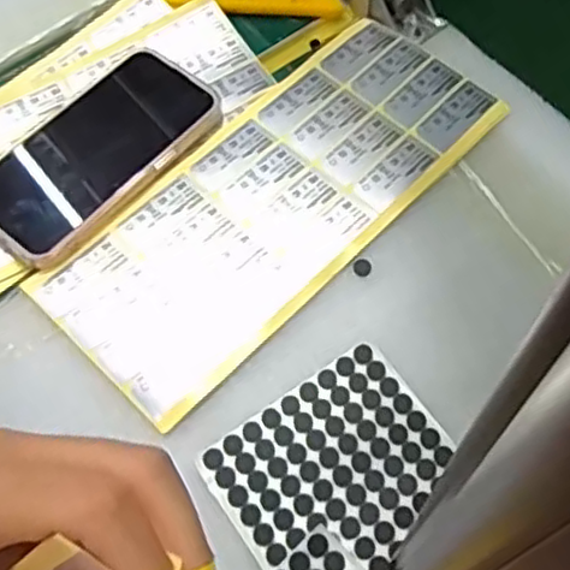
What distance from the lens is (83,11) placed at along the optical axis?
534 millimetres

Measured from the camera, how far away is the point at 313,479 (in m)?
0.39

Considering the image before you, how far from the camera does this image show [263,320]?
0.43 meters

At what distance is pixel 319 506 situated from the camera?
1.259ft

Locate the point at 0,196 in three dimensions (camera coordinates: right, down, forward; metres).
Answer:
(-0.161, -0.050, 0.461)

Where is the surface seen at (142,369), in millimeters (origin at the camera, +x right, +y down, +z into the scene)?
(-73, 43, 416)

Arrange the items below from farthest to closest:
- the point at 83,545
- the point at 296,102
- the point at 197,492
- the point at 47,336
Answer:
1. the point at 296,102
2. the point at 47,336
3. the point at 197,492
4. the point at 83,545

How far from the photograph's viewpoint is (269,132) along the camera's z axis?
484mm

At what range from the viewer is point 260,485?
1.281 ft

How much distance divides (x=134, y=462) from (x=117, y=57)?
0.35 metres

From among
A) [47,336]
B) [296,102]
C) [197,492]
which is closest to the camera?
[197,492]

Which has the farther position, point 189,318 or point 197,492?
point 189,318

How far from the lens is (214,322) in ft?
1.40

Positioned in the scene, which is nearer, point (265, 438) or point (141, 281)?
point (265, 438)

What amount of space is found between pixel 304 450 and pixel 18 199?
0.710ft

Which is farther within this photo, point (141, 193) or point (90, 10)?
point (90, 10)

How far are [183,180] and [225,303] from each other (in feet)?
0.28

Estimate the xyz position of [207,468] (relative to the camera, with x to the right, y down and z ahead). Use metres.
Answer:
(-0.037, 0.089, 0.393)

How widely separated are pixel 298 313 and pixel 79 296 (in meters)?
0.12

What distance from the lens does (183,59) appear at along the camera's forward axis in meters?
0.51

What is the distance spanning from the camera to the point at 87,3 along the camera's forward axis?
1.762 feet

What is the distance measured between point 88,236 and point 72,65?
0.434 ft

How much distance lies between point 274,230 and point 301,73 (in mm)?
117
